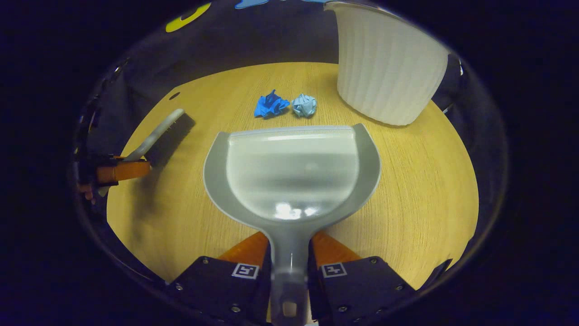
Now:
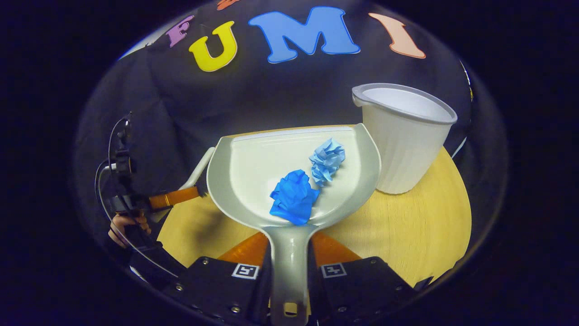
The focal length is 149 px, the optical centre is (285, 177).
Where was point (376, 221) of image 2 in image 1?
hidden
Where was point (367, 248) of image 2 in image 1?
hidden
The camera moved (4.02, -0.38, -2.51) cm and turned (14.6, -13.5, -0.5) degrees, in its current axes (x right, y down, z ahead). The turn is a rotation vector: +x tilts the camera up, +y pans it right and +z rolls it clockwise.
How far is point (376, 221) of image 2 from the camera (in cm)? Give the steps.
Match in image 1: hidden, so can't triangulate
Depth by eye ≈ 30.5 cm
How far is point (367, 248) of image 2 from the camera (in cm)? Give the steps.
Match in image 1: hidden, so can't triangulate
Depth by eye ≈ 26.6 cm
